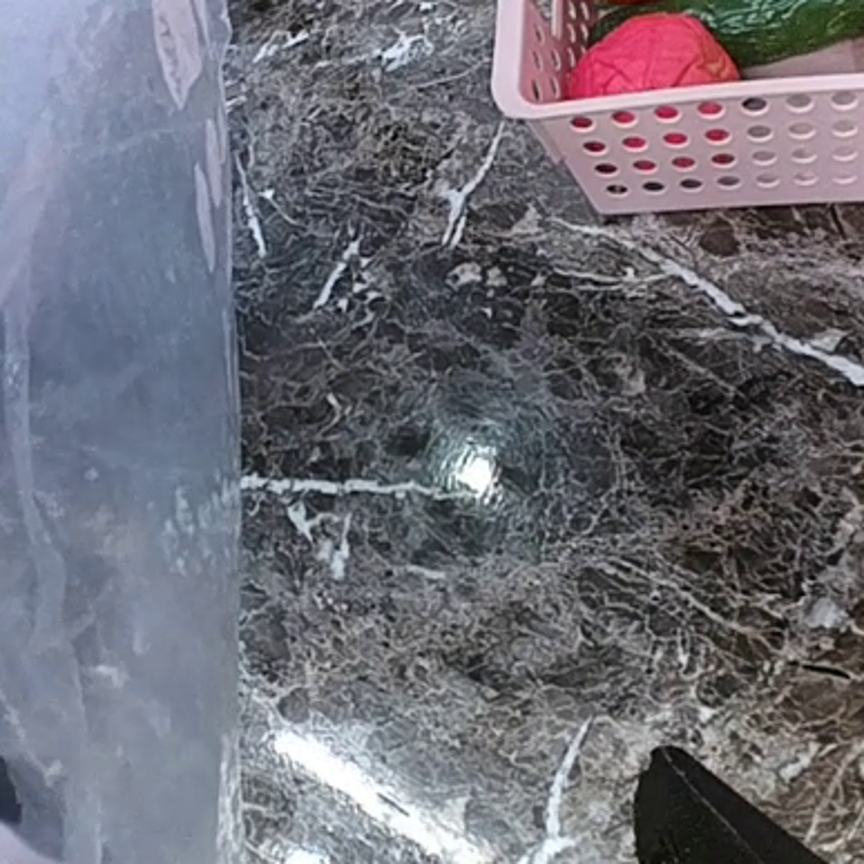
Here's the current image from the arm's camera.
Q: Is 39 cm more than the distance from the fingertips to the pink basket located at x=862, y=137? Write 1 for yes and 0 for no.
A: 1
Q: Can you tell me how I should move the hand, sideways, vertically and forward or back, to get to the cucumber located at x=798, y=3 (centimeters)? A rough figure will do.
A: Right 18 cm, up 13 cm and forward 21 cm
